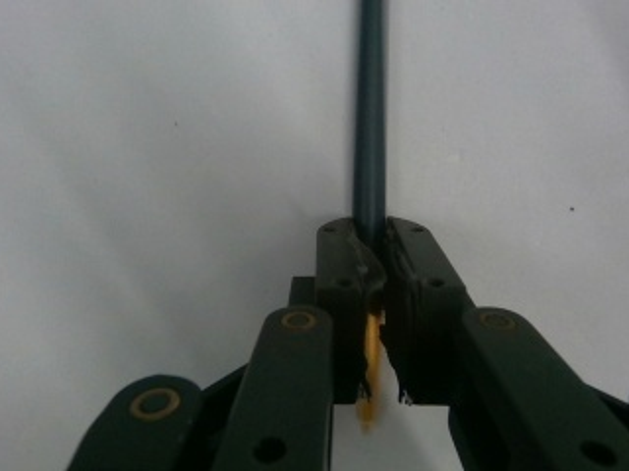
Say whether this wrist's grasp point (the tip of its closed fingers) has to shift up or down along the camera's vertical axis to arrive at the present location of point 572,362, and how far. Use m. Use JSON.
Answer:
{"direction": "down", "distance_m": 0.027}

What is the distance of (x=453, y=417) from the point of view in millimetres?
74

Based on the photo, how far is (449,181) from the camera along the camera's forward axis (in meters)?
0.107

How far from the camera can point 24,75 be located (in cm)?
10.9

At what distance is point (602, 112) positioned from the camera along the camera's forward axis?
103 mm

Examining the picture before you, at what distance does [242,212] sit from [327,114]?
3.3 cm

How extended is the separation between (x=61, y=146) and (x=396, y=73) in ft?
0.284

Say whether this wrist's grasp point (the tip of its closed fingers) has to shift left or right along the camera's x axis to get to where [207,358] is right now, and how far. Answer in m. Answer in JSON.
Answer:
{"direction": "left", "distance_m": 0.041}

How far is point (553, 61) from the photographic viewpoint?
0.102 m

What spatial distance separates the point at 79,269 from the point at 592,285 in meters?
0.134

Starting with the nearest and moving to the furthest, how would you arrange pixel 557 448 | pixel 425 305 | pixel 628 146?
pixel 557 448, pixel 425 305, pixel 628 146

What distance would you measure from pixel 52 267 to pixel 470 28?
0.123 m

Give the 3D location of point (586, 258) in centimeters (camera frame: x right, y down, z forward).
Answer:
(7.0, 0.6, 10.7)

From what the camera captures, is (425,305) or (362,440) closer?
(425,305)

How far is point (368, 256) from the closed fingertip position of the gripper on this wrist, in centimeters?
2.5

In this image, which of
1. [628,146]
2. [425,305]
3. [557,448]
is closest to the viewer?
[557,448]

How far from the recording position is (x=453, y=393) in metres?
0.075

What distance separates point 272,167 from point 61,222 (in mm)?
57

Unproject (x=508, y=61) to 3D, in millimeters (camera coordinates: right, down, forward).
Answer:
(48, -43, 103)

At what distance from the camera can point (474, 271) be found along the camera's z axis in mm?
109

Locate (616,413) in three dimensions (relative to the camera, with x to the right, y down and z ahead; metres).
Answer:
(0.043, 0.026, 0.059)

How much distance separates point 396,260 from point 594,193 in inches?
2.43

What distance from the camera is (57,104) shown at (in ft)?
0.360

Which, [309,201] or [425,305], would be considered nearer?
[425,305]

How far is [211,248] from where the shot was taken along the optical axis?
0.367 feet

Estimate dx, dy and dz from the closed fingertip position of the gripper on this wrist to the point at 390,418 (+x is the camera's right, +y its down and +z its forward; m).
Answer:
(0.008, 0.043, 0.003)

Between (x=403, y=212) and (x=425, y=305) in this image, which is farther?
(x=403, y=212)
